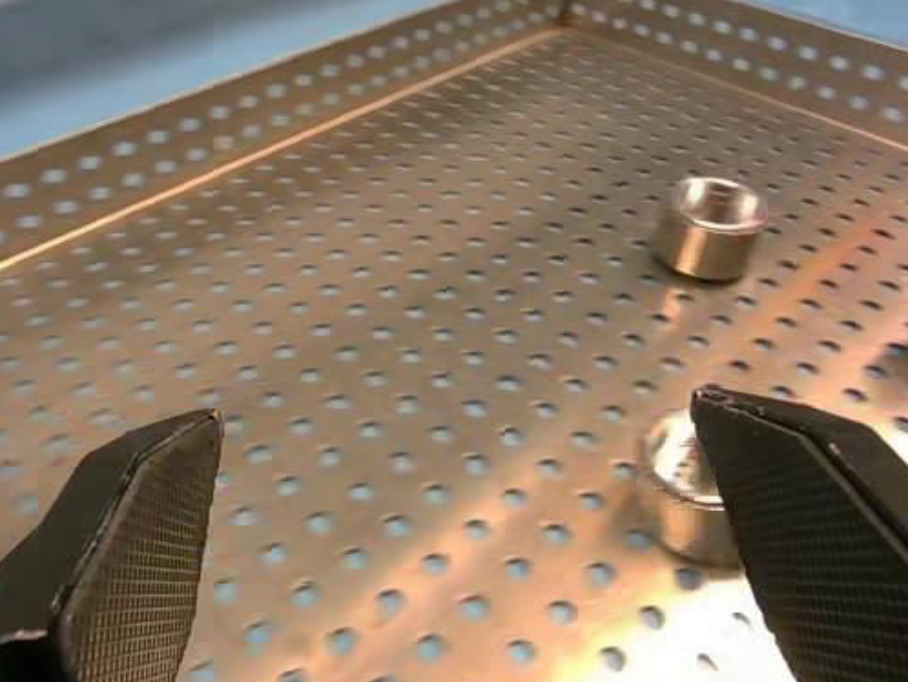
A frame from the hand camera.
What does the shiny silver roller at pixel 713,219 measure across (millimeters)? Reply in plain English. The shiny silver roller at pixel 713,219 has a width of 34 millimeters.
